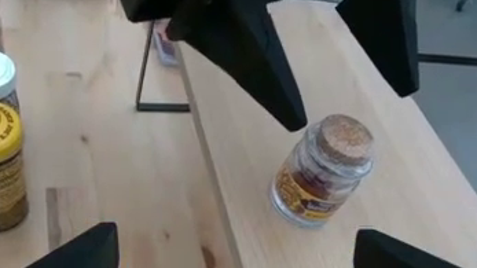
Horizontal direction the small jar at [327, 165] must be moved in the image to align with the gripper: left.
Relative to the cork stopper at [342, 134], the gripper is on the left.
